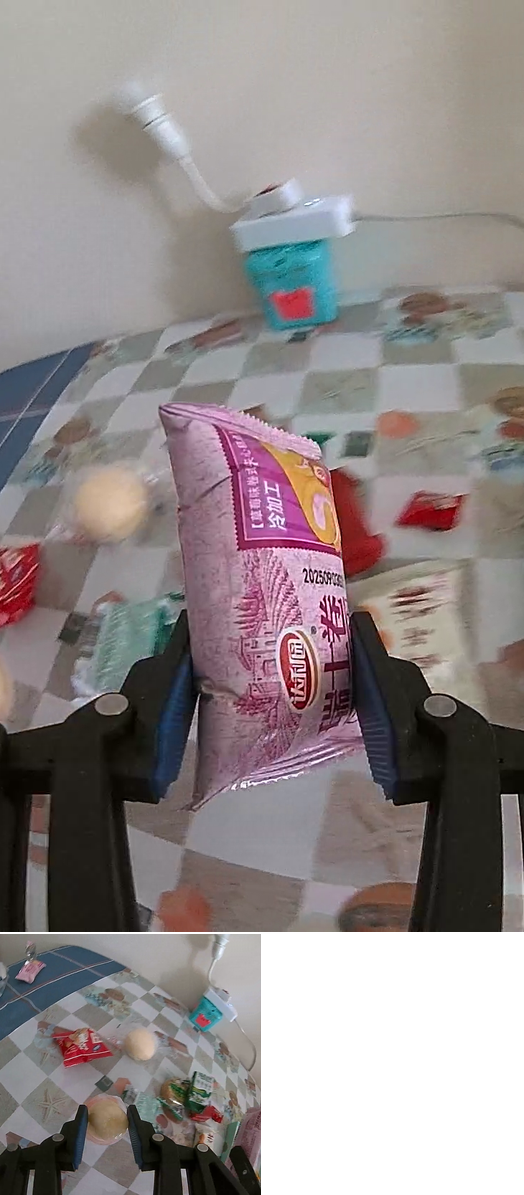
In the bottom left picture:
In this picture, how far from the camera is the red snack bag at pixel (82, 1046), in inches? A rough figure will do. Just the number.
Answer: 8
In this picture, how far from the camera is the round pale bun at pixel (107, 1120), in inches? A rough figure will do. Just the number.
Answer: 4
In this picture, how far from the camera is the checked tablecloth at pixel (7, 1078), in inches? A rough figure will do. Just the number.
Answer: 7
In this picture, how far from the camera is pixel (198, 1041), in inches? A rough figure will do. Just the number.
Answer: 16
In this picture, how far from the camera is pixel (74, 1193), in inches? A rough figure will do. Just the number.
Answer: 5
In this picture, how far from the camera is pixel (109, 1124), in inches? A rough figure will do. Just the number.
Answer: 4
